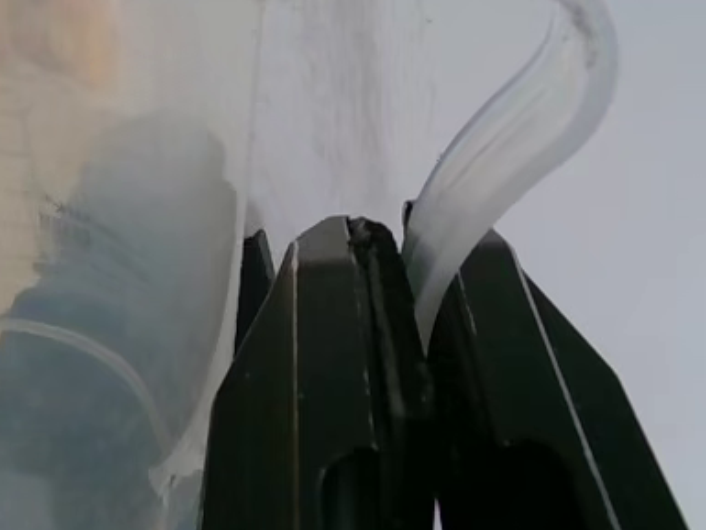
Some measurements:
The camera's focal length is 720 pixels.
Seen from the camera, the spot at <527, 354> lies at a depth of 2.5in.
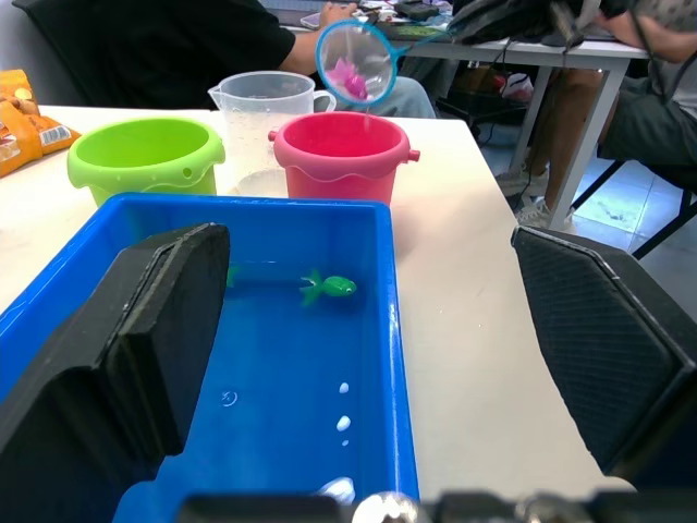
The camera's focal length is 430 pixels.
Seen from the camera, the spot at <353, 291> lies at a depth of 12.5in.
